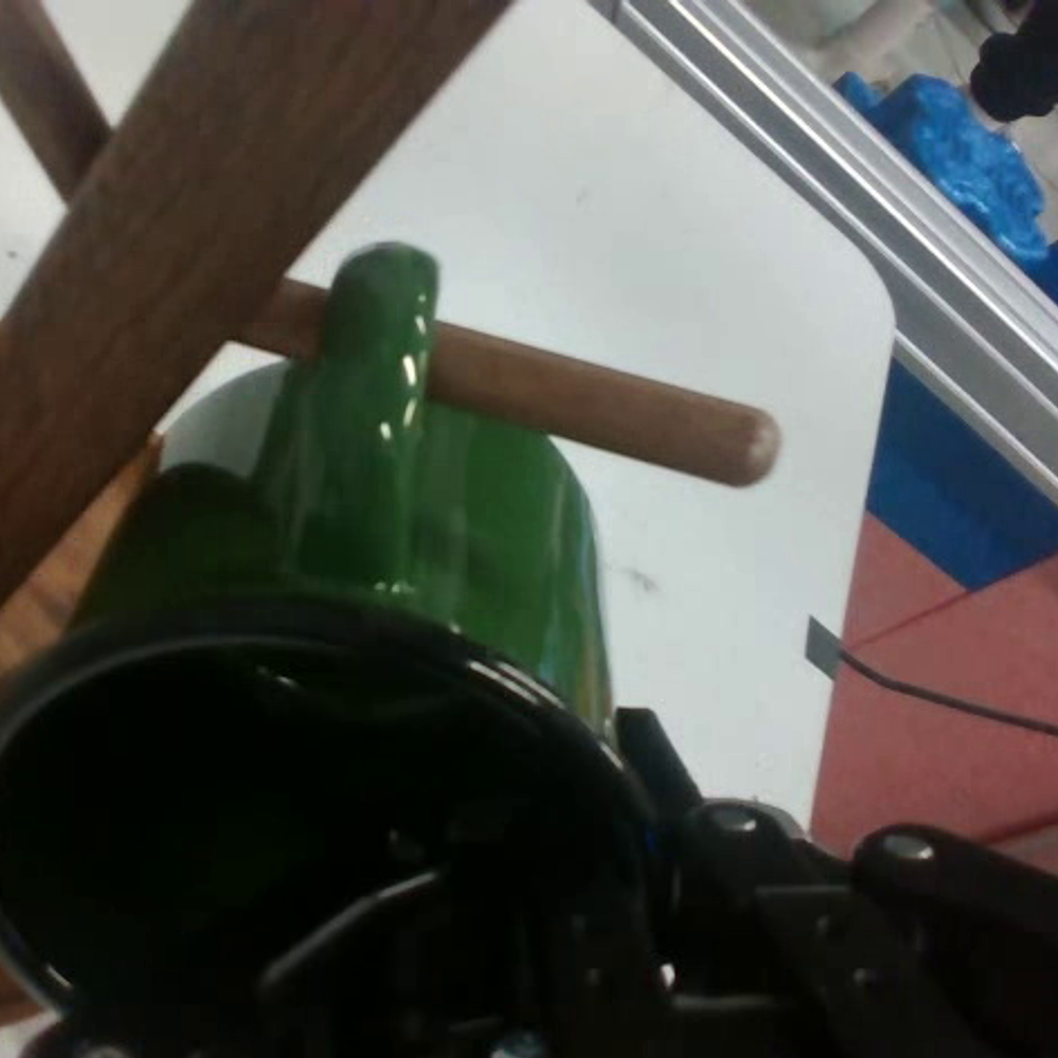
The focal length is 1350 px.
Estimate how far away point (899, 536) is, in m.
0.915
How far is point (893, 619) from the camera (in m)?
0.977
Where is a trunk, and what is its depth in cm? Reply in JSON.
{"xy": [162, 292], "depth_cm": 15.3}
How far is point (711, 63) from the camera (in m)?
0.690
